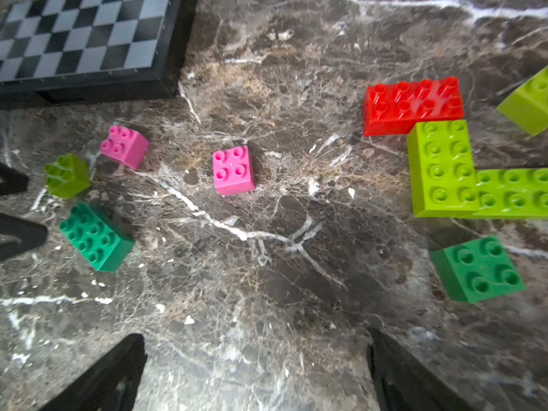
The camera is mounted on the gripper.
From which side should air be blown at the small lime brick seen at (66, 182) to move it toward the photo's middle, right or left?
Left.
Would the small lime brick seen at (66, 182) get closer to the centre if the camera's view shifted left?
Yes.
